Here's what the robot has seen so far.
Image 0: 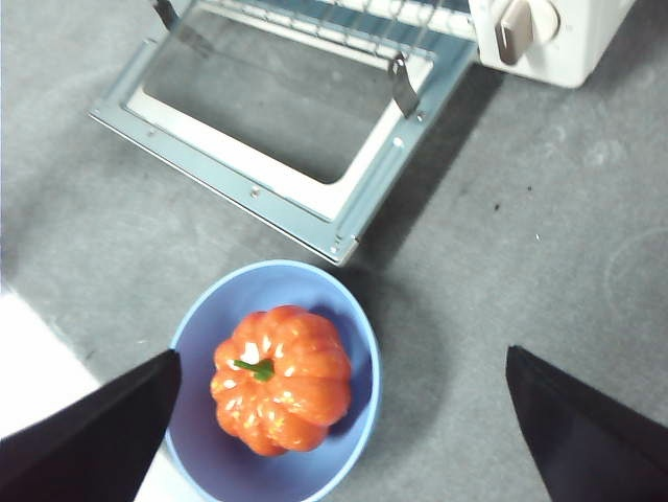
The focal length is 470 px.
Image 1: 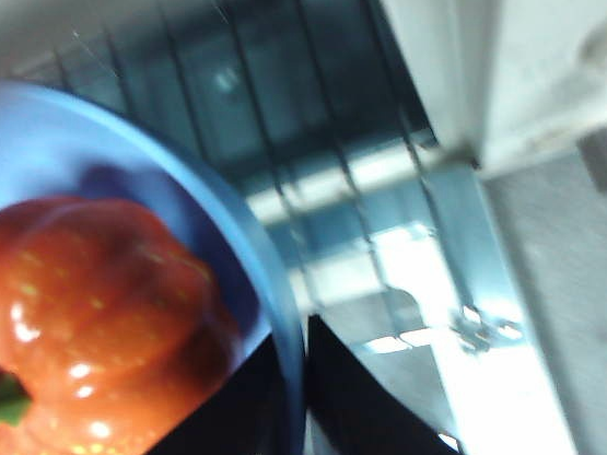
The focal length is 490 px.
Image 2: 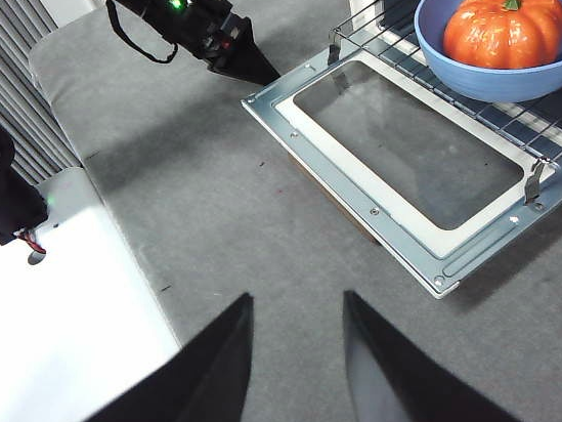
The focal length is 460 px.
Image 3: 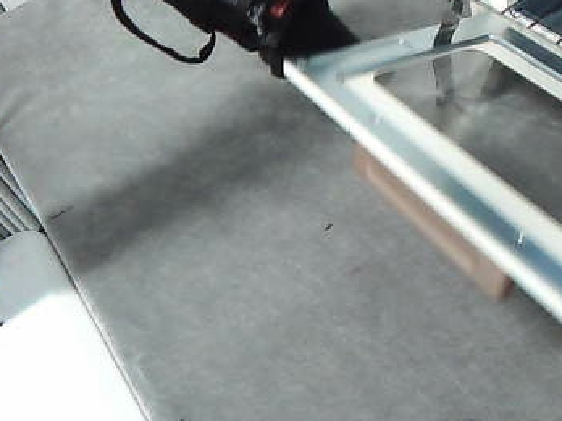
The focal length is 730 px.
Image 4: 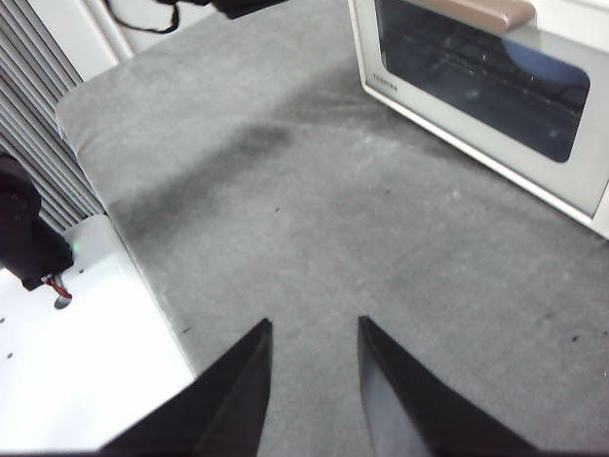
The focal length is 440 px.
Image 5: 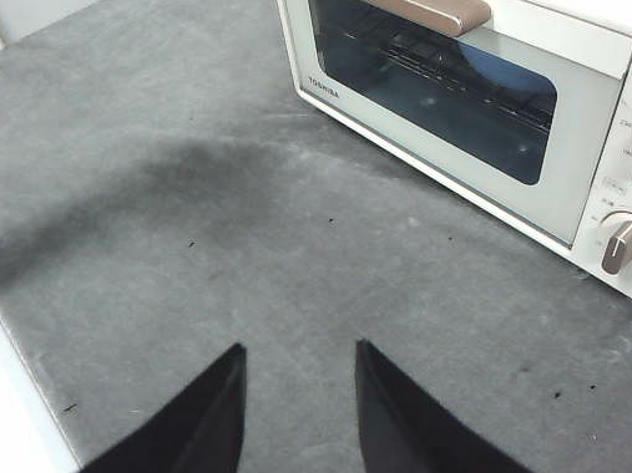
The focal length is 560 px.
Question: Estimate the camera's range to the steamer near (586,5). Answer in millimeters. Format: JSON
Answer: {"answer_mm": 275}

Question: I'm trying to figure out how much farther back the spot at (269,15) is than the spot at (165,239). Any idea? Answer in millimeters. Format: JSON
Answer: {"answer_mm": 214}

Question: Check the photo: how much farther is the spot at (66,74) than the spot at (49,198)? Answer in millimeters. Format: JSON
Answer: {"answer_mm": 140}

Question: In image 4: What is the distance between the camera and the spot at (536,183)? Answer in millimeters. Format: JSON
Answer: {"answer_mm": 385}

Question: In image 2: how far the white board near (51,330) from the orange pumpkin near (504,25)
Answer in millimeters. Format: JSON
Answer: {"answer_mm": 444}

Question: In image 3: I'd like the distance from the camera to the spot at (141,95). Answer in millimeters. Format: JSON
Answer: {"answer_mm": 646}

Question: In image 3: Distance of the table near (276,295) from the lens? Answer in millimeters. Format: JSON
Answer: {"answer_mm": 457}

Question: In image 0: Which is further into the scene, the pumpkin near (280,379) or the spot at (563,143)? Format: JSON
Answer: {"answer": "spot at (563,143)"}

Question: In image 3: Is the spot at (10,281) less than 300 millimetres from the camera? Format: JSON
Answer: {"answer": false}

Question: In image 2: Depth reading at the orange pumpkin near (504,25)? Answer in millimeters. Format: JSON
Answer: {"answer_mm": 314}

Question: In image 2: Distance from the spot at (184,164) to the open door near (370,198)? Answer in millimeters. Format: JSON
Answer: {"answer_mm": 225}

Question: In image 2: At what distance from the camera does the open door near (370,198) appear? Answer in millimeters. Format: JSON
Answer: {"answer_mm": 378}

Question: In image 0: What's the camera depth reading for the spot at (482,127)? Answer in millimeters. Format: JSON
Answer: {"answer_mm": 315}

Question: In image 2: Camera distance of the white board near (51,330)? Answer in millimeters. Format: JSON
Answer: {"answer_mm": 425}

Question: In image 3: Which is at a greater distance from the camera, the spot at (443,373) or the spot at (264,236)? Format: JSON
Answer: {"answer": "spot at (264,236)"}

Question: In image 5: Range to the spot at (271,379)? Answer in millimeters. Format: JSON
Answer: {"answer_mm": 394}

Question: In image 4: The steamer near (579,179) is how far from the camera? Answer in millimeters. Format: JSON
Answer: {"answer_mm": 341}

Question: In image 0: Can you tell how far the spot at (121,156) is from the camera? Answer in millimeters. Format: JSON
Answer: {"answer_mm": 441}

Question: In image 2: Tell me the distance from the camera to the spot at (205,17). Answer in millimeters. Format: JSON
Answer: {"answer_mm": 450}

